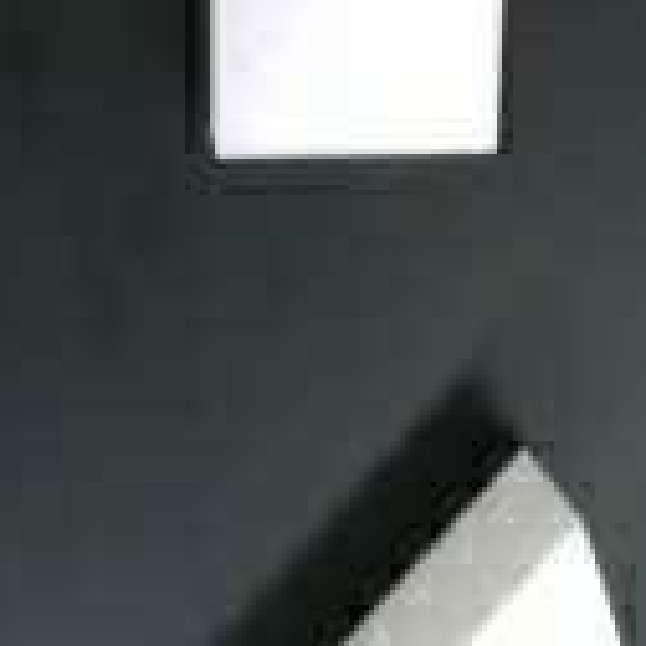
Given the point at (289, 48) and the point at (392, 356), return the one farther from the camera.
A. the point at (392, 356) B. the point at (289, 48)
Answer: A
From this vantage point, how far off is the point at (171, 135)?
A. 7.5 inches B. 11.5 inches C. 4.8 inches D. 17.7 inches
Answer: A
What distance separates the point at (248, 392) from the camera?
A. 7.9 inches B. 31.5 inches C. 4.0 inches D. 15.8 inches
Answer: A
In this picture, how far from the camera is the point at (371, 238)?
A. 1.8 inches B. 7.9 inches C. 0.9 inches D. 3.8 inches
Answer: B
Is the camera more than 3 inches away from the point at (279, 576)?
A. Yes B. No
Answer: A
